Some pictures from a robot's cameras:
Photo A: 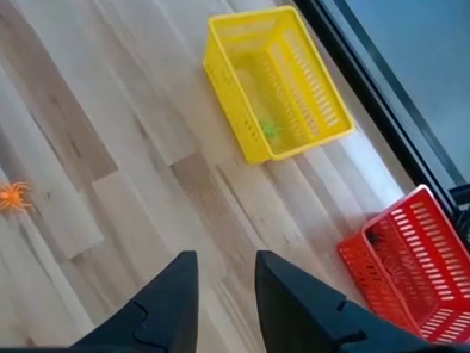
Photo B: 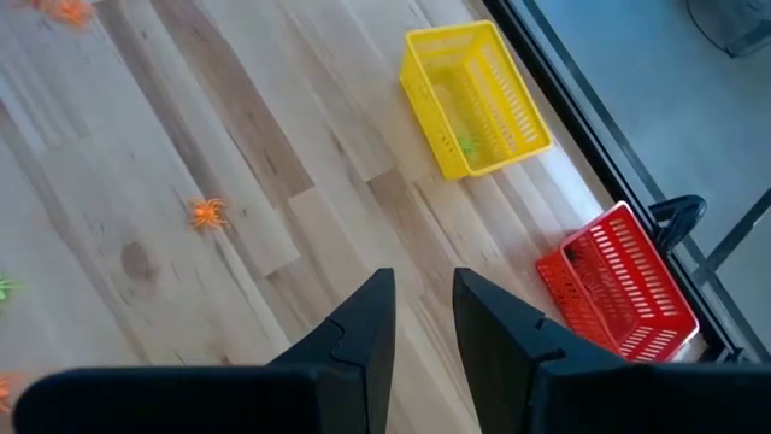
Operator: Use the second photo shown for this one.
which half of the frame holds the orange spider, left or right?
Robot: Left.
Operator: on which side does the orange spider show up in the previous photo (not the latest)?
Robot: Left.
